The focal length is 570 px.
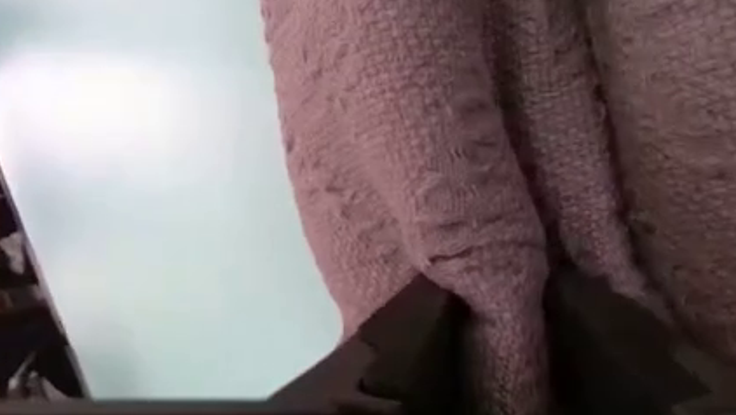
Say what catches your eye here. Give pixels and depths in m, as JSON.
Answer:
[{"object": "towel", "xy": [503, 267], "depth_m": 0.089}]

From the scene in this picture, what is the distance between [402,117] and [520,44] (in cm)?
2.8

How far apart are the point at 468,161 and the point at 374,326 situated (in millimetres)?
33

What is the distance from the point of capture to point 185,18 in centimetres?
24.1

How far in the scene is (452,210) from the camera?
93 millimetres

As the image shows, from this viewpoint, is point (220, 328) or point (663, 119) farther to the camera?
point (220, 328)

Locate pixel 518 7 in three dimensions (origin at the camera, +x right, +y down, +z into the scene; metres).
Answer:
(0.028, -0.037, 0.102)

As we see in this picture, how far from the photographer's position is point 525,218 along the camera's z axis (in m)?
0.09

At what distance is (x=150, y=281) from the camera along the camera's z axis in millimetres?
273

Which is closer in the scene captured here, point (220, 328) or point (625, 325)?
point (625, 325)

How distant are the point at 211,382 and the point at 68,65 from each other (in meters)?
0.20

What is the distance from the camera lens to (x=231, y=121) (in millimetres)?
219

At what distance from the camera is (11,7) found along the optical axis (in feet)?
1.28

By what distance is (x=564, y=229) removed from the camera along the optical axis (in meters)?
0.10

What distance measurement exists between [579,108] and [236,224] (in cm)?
14.9

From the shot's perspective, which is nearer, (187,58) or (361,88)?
(361,88)

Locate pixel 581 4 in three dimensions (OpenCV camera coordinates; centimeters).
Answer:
(4.1, -3.9, 10.4)

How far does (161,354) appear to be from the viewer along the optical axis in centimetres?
26.8
